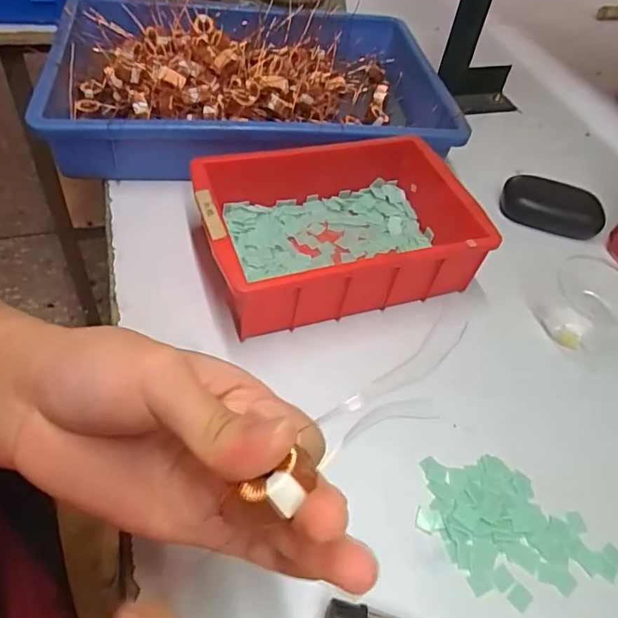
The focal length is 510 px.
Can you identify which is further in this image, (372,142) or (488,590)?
(372,142)

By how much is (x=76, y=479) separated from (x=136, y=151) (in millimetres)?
298

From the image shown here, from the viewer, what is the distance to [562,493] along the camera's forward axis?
320mm

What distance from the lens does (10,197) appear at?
4.699ft

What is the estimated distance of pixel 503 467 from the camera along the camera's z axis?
1.061 ft

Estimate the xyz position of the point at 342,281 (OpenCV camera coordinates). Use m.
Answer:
(0.022, -0.018, 0.330)

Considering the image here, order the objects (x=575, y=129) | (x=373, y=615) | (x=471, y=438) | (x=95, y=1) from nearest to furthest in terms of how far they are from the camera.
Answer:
1. (x=373, y=615)
2. (x=471, y=438)
3. (x=95, y=1)
4. (x=575, y=129)

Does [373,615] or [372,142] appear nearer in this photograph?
[373,615]

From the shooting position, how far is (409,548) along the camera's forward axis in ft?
0.96

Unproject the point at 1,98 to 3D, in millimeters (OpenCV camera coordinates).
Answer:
(-935, -641, 1497)

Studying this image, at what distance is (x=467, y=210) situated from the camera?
14.91 inches

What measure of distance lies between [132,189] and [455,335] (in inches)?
11.48

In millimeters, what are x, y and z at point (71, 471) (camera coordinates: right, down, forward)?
(-84, 57, 184)

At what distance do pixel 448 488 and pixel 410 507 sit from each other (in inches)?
1.02

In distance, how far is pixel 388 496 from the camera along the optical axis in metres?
0.31

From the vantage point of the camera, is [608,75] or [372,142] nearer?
[372,142]

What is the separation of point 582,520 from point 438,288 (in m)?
0.17

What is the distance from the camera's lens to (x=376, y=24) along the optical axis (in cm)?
57.0

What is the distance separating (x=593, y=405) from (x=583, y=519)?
84 millimetres

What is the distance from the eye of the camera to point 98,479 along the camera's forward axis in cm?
18.6

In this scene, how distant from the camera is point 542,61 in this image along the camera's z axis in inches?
28.15

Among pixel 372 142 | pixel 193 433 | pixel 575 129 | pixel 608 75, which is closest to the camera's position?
pixel 193 433

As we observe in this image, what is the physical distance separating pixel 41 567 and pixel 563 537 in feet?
1.05
